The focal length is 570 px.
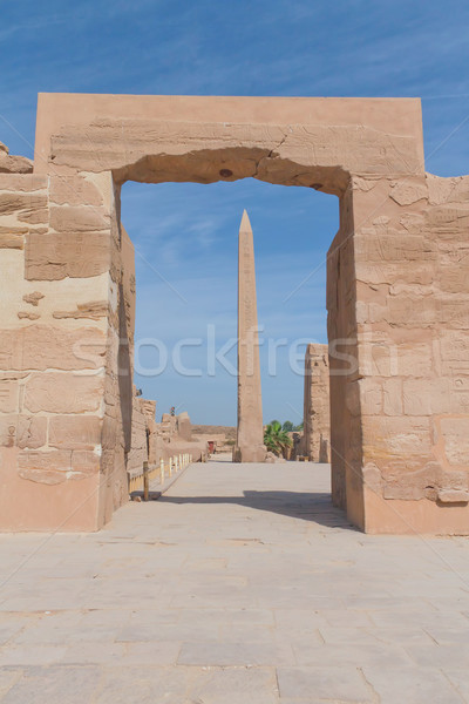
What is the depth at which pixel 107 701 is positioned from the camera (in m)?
1.85

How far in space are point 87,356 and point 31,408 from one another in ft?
2.26

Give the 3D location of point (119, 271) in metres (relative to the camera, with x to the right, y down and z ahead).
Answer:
(-1.25, -0.87, 6.15)

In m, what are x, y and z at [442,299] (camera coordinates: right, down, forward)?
(2.03, -0.51, 5.52)

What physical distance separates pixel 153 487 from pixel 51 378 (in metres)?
4.21

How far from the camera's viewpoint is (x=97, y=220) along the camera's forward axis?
5504 mm

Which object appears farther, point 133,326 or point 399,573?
point 133,326

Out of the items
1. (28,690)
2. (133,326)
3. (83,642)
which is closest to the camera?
(28,690)

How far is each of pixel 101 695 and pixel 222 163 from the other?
5097 mm

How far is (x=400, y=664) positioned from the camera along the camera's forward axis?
2.13 m

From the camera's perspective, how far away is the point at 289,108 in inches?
228

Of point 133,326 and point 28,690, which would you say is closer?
point 28,690

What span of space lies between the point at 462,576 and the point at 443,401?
2051 mm

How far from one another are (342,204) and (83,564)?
14.4 feet

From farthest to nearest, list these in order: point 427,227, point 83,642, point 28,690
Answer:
1. point 427,227
2. point 83,642
3. point 28,690

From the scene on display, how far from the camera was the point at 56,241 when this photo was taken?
545 cm

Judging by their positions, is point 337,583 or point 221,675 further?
point 337,583

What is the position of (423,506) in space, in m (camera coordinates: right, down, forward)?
(1.69, 1.38, 5.07)

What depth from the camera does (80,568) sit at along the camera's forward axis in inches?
144

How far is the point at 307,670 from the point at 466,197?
4949 mm

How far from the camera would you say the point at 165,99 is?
5.78 m

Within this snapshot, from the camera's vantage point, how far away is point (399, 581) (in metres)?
3.36

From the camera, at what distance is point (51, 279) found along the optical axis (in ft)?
17.7
